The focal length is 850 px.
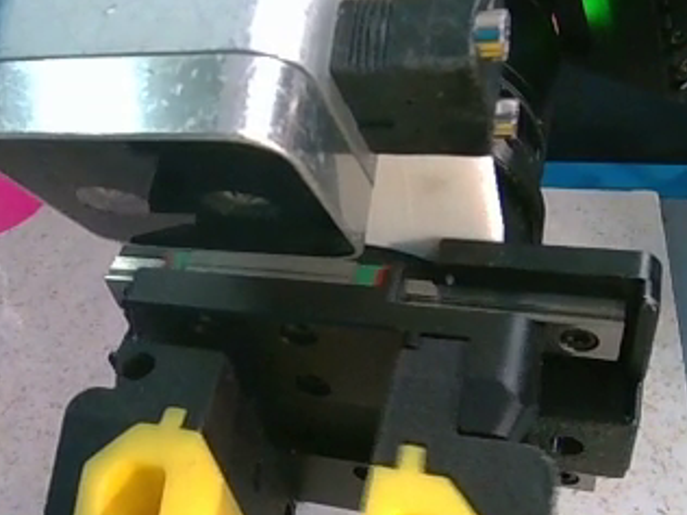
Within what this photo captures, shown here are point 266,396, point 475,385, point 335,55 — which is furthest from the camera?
point 266,396

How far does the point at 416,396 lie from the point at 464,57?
5.3 cm

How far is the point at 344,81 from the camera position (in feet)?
0.31

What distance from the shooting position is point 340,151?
0.10 meters

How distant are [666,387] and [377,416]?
0.38 metres

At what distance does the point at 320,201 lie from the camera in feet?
0.34

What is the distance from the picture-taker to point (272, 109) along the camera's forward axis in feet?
0.28

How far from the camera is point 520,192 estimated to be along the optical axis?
17.7cm

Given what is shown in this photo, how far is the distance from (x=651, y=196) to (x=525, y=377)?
59.1 cm

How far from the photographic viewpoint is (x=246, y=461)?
154 millimetres

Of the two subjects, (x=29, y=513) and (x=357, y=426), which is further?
(x=29, y=513)

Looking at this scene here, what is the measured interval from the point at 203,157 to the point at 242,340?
58mm

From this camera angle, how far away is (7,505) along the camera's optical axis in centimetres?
42.9

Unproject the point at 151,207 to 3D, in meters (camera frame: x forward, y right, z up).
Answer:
(0.113, -0.026, 0.007)

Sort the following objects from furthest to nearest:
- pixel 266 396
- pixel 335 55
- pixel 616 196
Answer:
pixel 616 196 → pixel 266 396 → pixel 335 55

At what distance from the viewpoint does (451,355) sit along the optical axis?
13.0 centimetres

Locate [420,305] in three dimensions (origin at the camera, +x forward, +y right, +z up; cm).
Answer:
(13.7, 1.2, -0.8)

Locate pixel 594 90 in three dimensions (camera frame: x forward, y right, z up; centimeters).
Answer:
(72.2, 19.7, 13.1)

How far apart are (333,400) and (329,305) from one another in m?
0.02

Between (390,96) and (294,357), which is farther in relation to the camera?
(294,357)

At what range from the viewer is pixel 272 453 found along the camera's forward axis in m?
0.17

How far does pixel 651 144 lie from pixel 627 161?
0.02m

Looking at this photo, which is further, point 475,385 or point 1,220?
point 1,220
